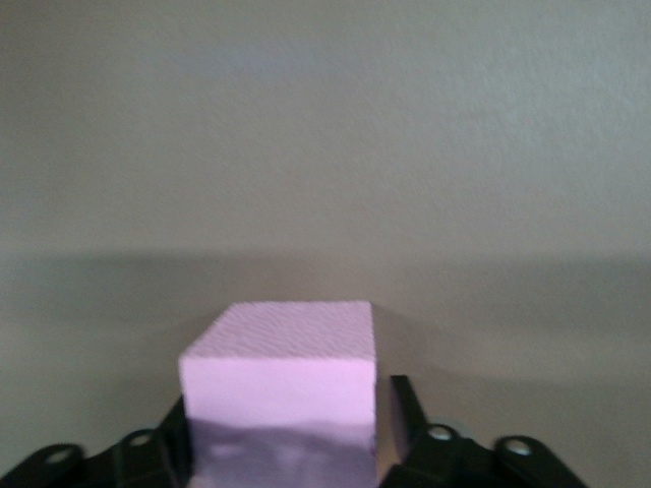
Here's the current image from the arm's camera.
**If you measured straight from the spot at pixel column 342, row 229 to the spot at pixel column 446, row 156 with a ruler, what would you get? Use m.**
approximately 0.052 metres

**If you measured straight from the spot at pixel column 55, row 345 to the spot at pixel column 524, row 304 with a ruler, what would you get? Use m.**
approximately 0.216 metres

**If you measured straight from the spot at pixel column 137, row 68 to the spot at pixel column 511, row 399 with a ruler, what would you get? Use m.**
approximately 0.217 metres

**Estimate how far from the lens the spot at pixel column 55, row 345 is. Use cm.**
approximately 18.6 centimetres

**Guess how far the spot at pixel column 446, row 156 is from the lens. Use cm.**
approximately 16.0 centimetres

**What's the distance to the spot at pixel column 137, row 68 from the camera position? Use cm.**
approximately 16.4 centimetres

